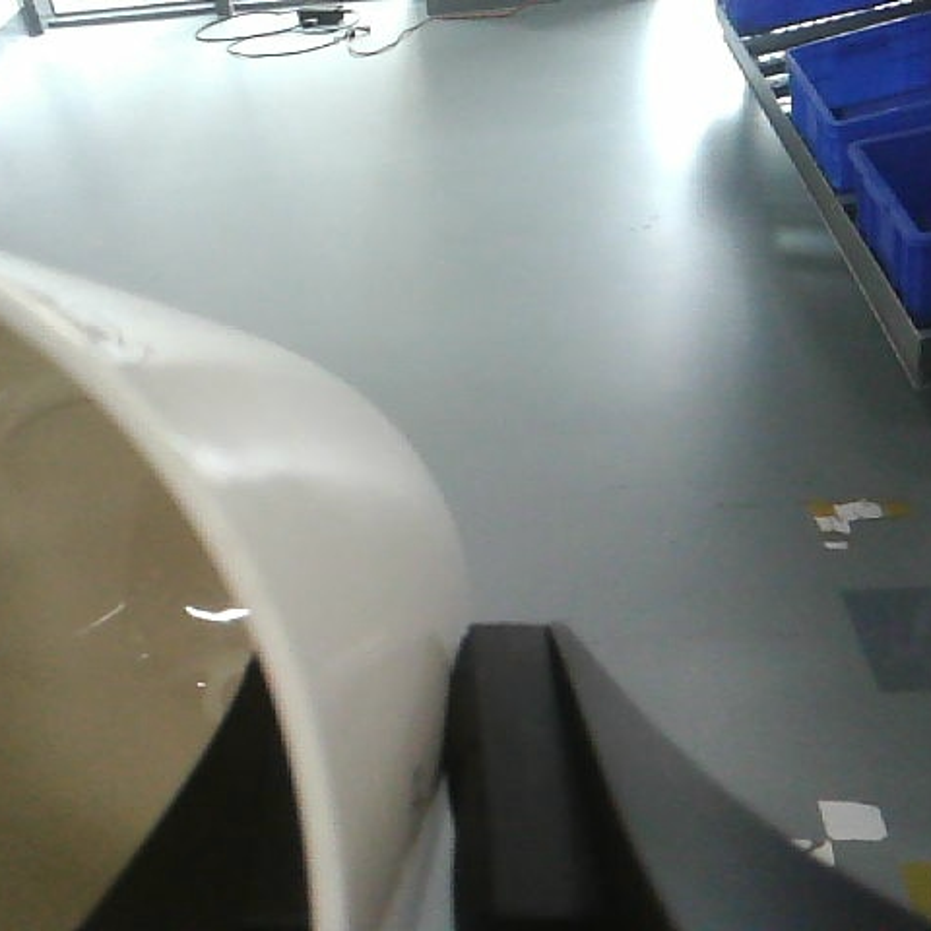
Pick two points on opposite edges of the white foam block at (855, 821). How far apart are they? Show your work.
Physical size ≈ 6.8 cm
Edges: (823, 821), (883, 821)
Size in pixels = 883 − 823 = 60 px
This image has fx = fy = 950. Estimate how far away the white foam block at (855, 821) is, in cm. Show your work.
Distance from the camera = focal length × physical size / size in pixels = 950 × 6.8 / 60 = 107.7 cm
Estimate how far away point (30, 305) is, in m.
0.08
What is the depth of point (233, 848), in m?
0.08
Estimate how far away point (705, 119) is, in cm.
260.8
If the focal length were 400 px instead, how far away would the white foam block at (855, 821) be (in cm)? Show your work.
Distance from the camera = focal length × physical size / size in pixels = 400 × 6.8 / 60 = 45.3 cm
